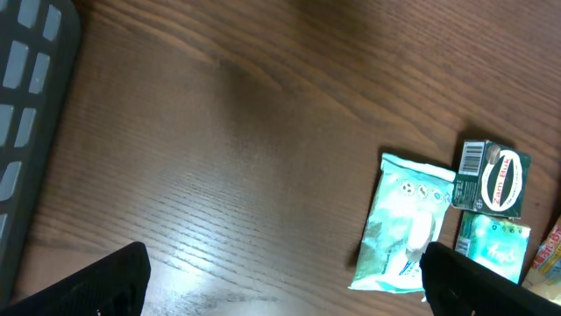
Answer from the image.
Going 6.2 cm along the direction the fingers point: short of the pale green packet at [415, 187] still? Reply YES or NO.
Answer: YES.
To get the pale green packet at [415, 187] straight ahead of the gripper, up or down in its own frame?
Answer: Down.
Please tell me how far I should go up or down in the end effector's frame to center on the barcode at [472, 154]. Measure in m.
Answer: Down by 0.039 m.
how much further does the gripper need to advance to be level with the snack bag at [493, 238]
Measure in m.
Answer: 0.127 m.
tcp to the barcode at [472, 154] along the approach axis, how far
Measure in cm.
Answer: 16.4 cm.
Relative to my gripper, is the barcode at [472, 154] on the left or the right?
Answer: Right.
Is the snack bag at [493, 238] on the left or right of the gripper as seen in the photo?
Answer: Right.
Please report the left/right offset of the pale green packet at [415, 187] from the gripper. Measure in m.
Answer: Right by 0.115 m.
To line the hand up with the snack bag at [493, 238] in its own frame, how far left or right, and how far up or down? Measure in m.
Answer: Right by 0.191 m and down by 0.104 m.
